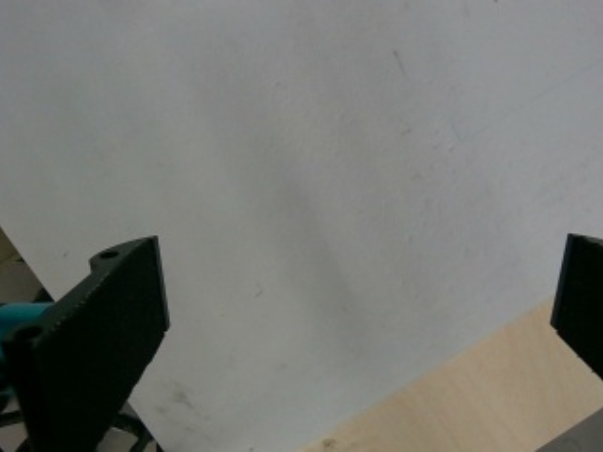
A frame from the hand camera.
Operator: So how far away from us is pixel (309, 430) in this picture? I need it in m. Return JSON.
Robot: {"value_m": 0.256}
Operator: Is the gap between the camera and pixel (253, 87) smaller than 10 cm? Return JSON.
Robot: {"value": false}
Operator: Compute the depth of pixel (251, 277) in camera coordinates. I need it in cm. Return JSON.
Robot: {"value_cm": 24.0}
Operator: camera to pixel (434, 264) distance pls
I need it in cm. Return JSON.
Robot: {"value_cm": 25.1}
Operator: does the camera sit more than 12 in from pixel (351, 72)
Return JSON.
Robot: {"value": false}
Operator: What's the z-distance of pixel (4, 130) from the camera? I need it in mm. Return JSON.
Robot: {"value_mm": 217}
